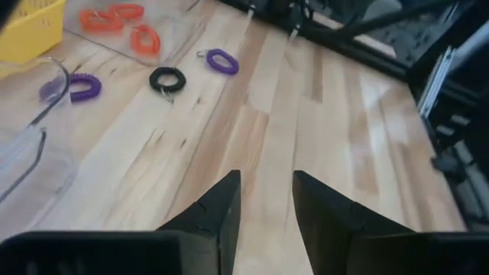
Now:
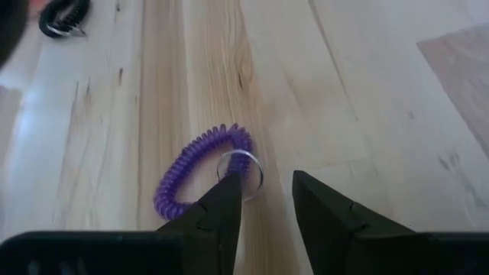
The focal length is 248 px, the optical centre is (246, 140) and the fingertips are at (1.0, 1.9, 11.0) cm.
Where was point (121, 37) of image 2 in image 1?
[192, 121]
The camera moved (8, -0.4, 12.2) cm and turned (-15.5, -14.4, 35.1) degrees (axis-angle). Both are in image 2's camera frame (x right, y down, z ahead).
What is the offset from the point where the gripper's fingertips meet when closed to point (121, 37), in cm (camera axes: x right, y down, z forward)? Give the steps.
In image 1: (192, 121)
Lens distortion: small
Without the rotation = (192, 121) rotated by (15.5, 14.4, -35.1) degrees = (229, 73)
Disparity in x = 229 - 121 = 108 px
Pixels from centre = 229 - 246 = -17 px
Depth = (focal length * move right - pixels from centre * move ahead) / disparity = (248 * 8 - (-17) * 12.2) / 108 = (1984 - (-207.4)) / 108 = 2191.4 / 108 = 20.3 cm
Right of the camera = (x - centre x) * depth / focal length = (121 - 246) * 20.3 / 248 = -10.2 cm
Down from the camera = (y - centre y) * depth / focal length = (37 - 140) * 20.3 / 248 = -8.4 cm
From the fingertips = (right, down, depth) - fingertips = (-10.2, -8.4, 20.3) - (1.0, 1.9, 11.0) = (-11.2, -10.3, 9.3) cm
Would the fingertips close on that exact spot? no
